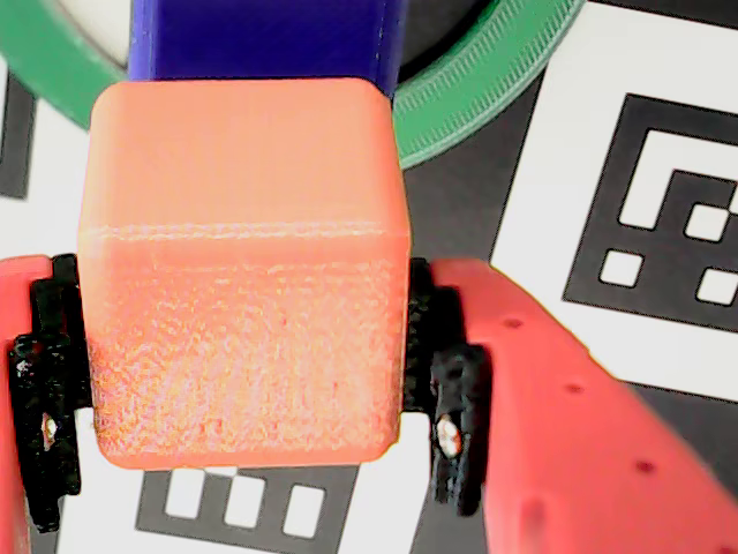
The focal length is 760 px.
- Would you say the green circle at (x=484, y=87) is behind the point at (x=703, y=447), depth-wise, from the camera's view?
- no
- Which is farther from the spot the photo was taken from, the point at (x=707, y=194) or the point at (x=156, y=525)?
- the point at (x=156, y=525)
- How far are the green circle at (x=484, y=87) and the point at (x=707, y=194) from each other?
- approximately 3.9 centimetres
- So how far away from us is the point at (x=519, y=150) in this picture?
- approximately 10.9 centimetres
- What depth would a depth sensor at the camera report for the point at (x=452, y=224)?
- approximately 11.4 centimetres
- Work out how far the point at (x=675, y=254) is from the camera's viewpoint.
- approximately 11.7 centimetres
